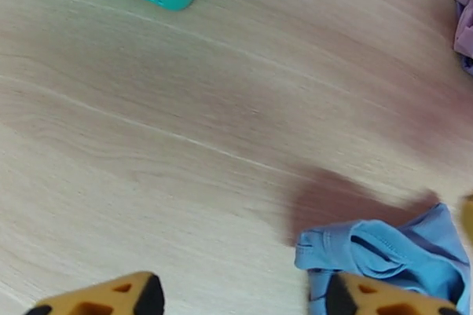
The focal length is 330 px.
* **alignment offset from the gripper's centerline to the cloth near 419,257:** right by 14 cm, down by 11 cm
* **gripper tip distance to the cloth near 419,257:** 20 cm
